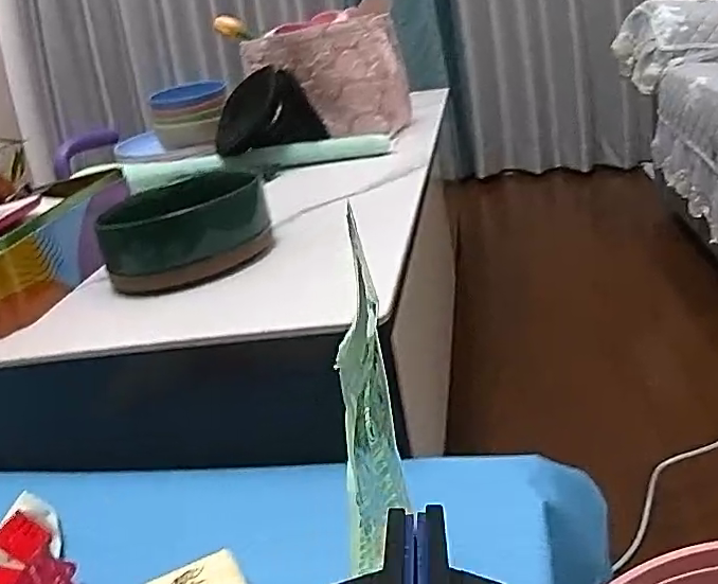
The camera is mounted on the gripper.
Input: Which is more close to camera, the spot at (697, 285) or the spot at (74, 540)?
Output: the spot at (74, 540)
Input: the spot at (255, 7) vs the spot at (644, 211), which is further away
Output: the spot at (255, 7)
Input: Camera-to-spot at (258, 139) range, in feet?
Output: 2.6 feet
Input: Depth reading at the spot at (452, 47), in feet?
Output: 6.6 feet
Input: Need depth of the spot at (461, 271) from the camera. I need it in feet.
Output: 4.9 feet
